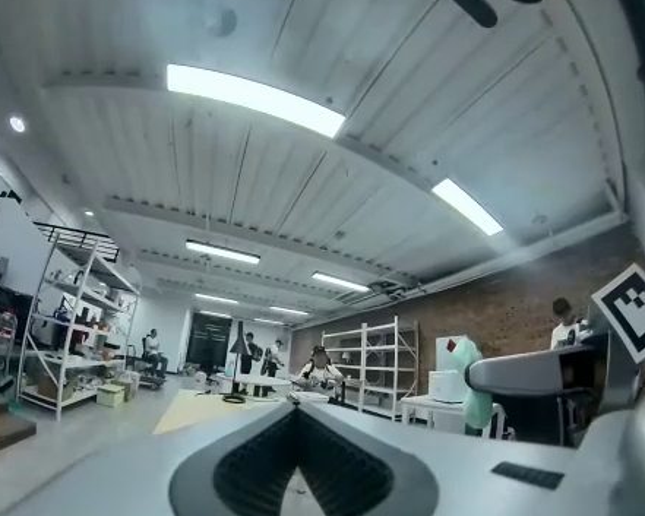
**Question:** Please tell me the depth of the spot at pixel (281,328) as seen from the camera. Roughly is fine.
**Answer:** Around 595 centimeters.

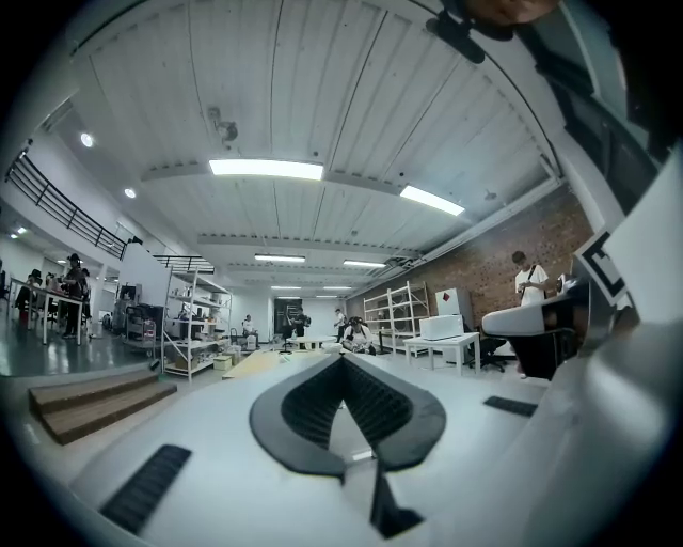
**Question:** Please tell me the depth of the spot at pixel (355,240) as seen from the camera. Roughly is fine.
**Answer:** Around 385 centimeters.

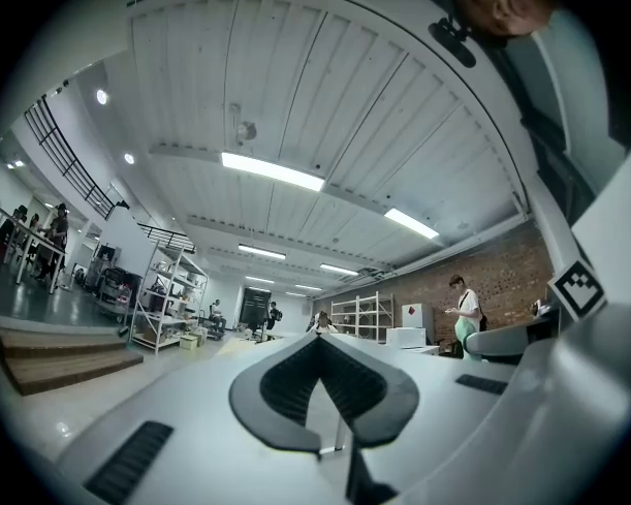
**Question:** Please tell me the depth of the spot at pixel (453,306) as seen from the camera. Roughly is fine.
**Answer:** Around 270 centimeters.

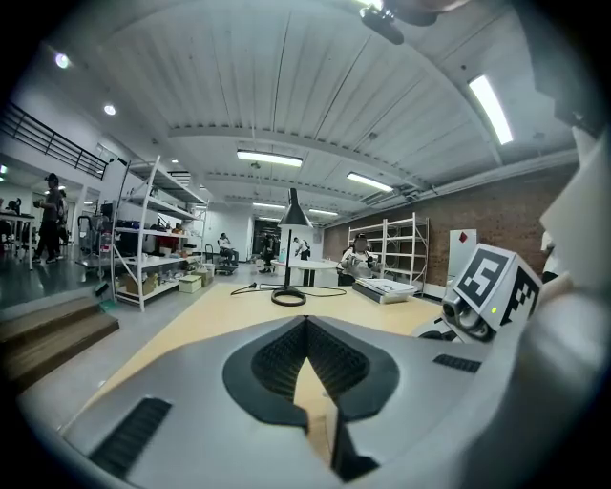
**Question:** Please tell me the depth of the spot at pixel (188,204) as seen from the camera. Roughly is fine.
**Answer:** Around 296 centimeters.

